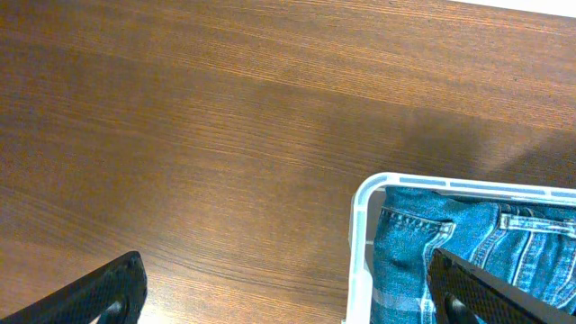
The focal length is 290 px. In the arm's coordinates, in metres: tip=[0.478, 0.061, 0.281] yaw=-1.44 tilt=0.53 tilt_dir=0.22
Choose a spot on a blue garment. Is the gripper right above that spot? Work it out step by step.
Blue garment: pixel (515, 239)
Going straight down, the gripper lands at: (299, 203)
Gap right in the picture ≈ 0.198 m
Gap up in the picture ≈ -0.022 m
Picture right, in the arm's axes = (cos(yaw), sin(yaw)) = (cos(-1.44), sin(-1.44)) = (0.130, -0.991)
Picture up, in the arm's axes = (-sin(yaw), cos(yaw)) = (0.991, 0.130)
Move = gap right * picture right + gap up * picture up = 0.198 * (0.130, -0.991) + (-0.022) * (0.991, 0.130) = (0.004, -0.199) m
Target = tip + move = (0.478, 0.061) + (0.004, -0.199) = (0.482, -0.138) m
Length of the move = sqrt(0.004^2 + (-0.199)^2) = 0.199 m
Lined up (within 0.02 m)? 0.199 >= 0.02, so no
